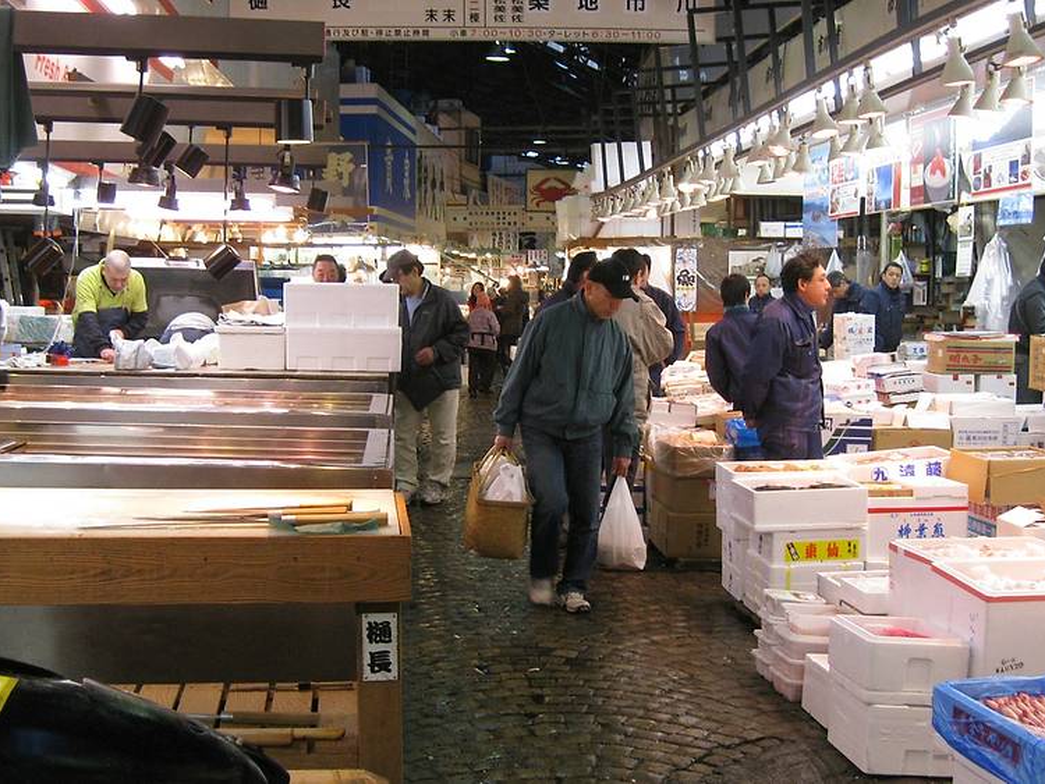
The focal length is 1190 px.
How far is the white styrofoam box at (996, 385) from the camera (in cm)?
975.8
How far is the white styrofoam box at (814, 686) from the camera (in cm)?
523.0
